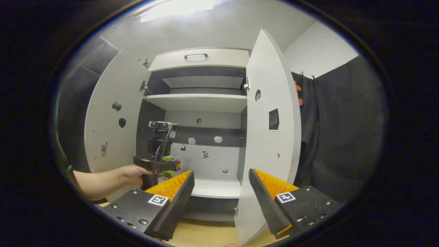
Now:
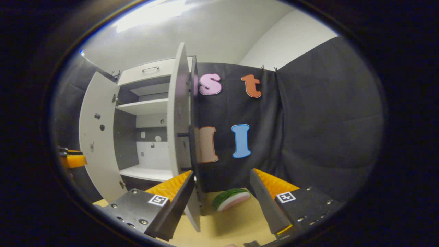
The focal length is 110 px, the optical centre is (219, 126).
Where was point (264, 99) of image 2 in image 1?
[305, 107]
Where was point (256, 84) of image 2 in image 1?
[298, 91]
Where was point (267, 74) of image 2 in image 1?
[306, 81]
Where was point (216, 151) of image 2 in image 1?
hidden
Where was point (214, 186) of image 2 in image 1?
hidden
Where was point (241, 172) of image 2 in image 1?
hidden
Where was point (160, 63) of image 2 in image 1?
[209, 51]
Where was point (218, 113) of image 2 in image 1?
hidden
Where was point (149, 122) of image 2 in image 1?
[182, 121]
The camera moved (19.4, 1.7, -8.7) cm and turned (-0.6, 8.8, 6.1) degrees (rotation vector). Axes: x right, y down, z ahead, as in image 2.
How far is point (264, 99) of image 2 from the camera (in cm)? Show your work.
Same point in image 1: (305, 107)
Lens distortion: too large to triangulate
Depth ~ 95.8 cm
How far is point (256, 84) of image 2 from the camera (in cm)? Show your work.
Same point in image 1: (298, 91)
Lens distortion: too large to triangulate
Depth ~ 96.7 cm
